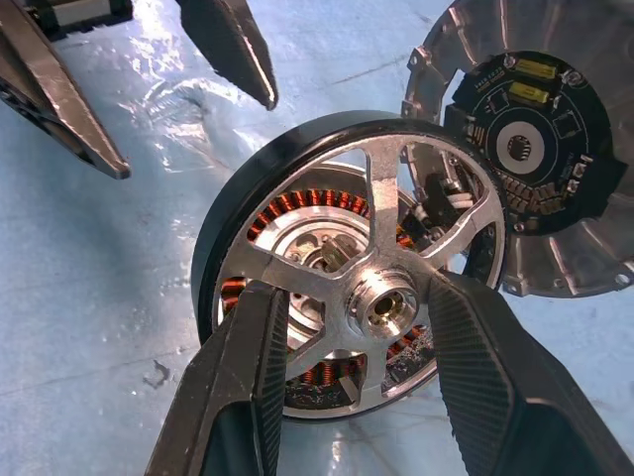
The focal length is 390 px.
1. Could you estimate how far the point at (51,251) is from the camera (cm)?
15.6 centimetres
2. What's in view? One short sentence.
A spoked metal wheel with a black rim, a ring of copper windings, a clear disc with a black circuit board, dark gripper fingers and metal jaws, all over a light blue surface.
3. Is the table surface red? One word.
No
4. Which has the larger depth value, the point at (152,121) or the spoked rotor @ (357,268)?
The point at (152,121)
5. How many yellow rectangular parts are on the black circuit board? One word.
Two
